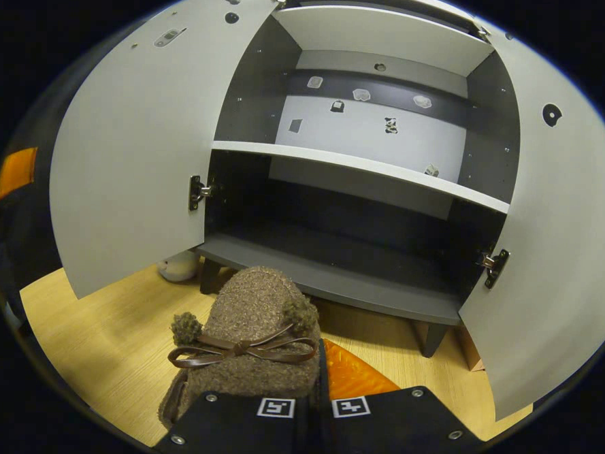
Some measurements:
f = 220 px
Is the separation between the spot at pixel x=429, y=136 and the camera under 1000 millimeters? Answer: Yes.
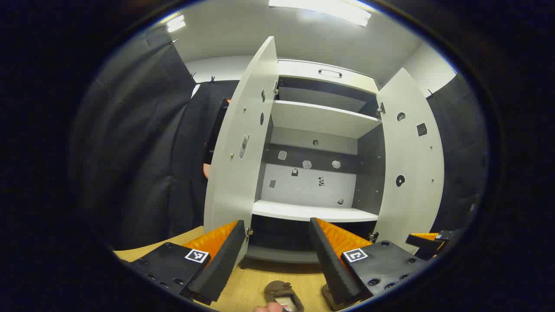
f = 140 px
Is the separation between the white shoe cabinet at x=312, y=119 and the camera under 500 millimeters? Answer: No.
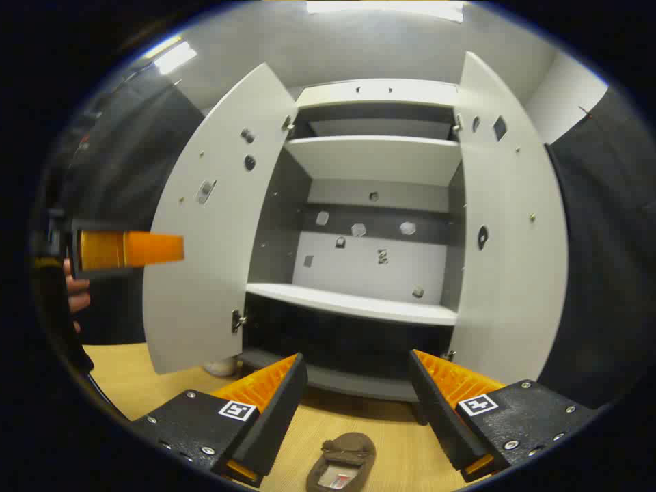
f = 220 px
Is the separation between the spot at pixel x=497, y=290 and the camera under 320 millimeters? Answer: Yes.
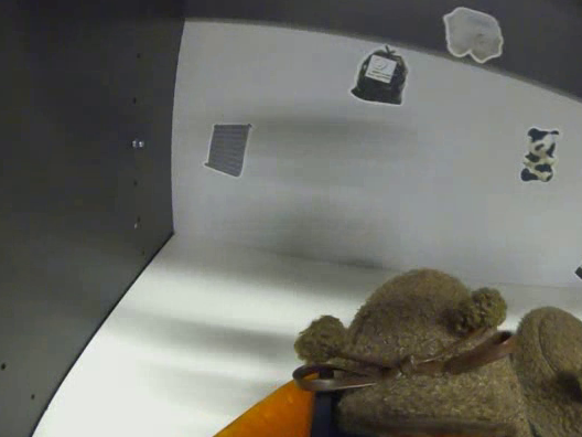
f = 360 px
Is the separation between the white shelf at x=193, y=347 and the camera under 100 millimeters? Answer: No.
